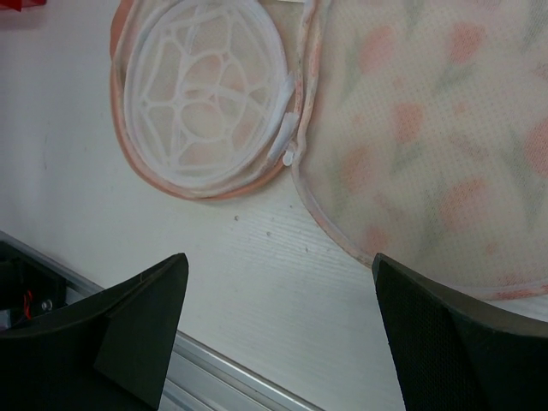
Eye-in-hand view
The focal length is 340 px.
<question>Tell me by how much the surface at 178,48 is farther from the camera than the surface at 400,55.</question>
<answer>7.8 cm</answer>
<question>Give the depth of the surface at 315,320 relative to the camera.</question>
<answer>23.2 cm</answer>
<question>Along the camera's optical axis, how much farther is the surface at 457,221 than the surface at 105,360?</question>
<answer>10.2 cm</answer>
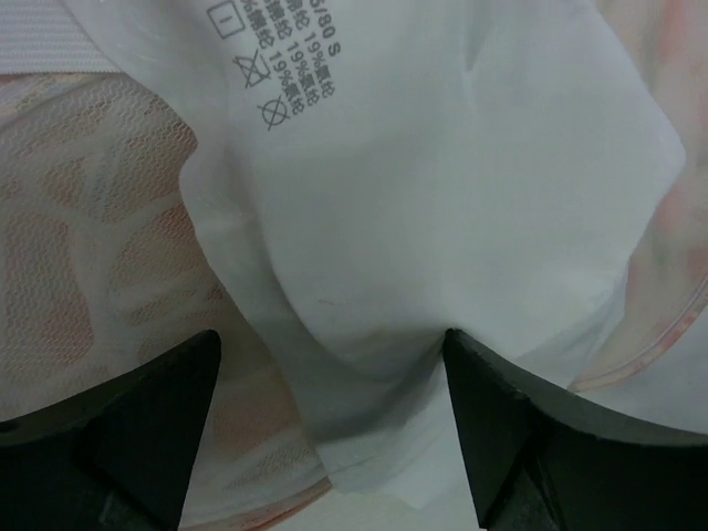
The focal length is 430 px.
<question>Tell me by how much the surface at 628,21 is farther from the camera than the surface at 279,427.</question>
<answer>3.2 cm</answer>
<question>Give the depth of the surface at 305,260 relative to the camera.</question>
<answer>12.1 cm</answer>
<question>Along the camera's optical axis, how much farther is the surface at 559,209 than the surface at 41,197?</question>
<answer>3.1 cm</answer>
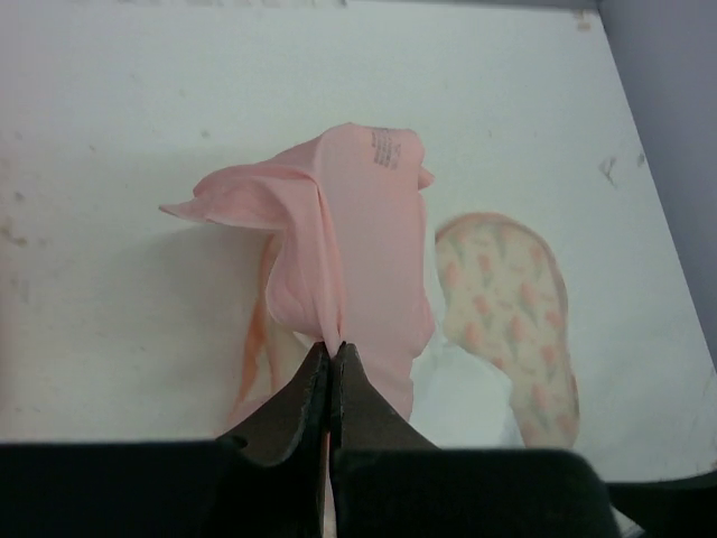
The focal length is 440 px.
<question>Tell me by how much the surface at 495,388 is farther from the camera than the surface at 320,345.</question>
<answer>35.0 cm</answer>
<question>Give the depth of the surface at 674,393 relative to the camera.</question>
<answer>60.2 cm</answer>
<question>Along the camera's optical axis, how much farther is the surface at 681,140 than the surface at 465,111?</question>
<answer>10.8 cm</answer>
